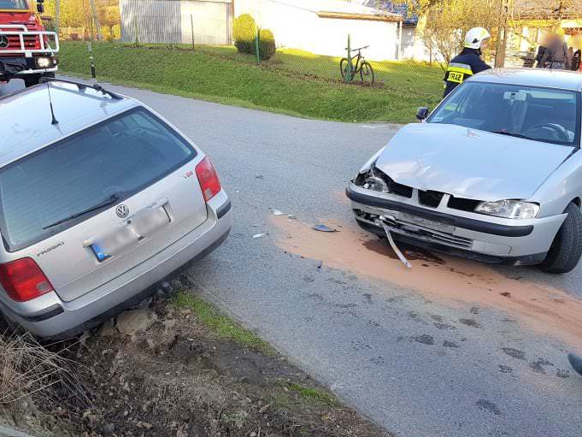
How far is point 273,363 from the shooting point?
381cm

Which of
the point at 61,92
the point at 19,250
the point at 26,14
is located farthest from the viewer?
the point at 26,14

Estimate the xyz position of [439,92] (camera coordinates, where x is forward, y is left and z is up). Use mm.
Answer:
(19897, -5121, 4325)

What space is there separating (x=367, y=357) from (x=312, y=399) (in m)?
0.67

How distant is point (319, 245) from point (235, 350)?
2.09 metres

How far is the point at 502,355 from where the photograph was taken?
3992 mm

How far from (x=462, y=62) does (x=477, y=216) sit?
419cm

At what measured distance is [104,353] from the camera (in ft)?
13.8

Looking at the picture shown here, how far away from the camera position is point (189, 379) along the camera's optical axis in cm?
370

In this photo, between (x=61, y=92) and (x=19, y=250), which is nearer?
(x=19, y=250)

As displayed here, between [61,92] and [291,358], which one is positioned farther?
[61,92]

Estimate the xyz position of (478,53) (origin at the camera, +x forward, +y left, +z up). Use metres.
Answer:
(8.30, -2.68, 2.36)

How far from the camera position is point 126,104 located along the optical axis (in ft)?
15.0

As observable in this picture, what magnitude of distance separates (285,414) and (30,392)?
1659 millimetres

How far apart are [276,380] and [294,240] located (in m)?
2.47

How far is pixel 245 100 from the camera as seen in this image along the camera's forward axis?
1776 centimetres

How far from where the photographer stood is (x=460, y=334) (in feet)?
13.9

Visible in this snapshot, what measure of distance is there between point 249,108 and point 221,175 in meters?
7.10

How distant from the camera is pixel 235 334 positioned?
4.16 metres

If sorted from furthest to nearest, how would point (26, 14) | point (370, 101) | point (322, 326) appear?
point (370, 101) > point (26, 14) > point (322, 326)

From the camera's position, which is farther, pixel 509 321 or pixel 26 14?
pixel 26 14

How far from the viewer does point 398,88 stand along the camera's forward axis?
1924 centimetres

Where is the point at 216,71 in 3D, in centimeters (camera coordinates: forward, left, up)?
(2086, 272, 537)
